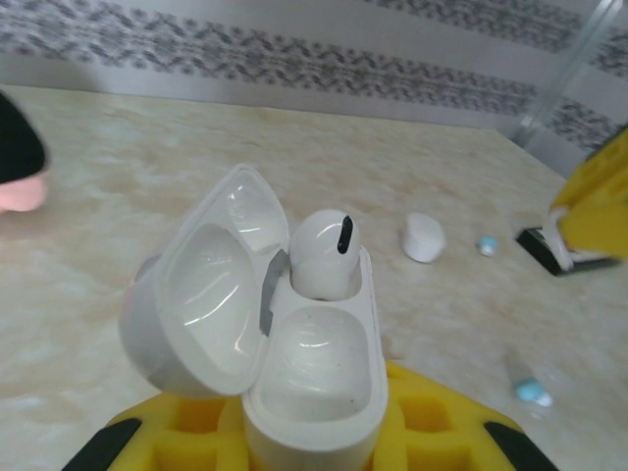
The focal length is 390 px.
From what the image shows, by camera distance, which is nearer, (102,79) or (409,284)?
(409,284)

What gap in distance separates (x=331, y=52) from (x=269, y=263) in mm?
576

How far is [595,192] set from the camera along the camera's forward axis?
0.17 meters

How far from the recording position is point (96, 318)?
10.00 inches

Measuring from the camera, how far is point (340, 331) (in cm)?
6.9

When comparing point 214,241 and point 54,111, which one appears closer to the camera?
point 214,241

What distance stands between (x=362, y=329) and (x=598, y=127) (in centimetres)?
90.1

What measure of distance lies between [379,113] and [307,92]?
15.1 centimetres

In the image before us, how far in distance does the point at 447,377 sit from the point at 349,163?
1.033ft

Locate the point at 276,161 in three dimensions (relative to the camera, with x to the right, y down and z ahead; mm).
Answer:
(-38, -95, 474)

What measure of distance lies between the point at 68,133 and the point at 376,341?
17.54 inches

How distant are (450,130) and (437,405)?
768 mm

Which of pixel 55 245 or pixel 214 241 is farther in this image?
pixel 55 245

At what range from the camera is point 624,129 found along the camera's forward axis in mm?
184

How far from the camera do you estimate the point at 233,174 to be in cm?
8.4

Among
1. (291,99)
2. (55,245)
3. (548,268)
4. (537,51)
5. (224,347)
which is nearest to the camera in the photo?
(224,347)

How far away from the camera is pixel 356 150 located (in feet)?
1.84

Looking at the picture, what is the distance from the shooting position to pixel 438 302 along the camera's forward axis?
35.7 cm

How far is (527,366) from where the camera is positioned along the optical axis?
325 mm

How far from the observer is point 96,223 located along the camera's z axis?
0.32 meters

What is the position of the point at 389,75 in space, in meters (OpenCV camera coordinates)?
(0.136, -0.273, 0.641)

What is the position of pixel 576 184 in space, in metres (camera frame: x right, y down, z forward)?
(0.132, -0.026, 0.187)

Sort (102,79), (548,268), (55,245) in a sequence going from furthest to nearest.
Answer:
(102,79)
(548,268)
(55,245)
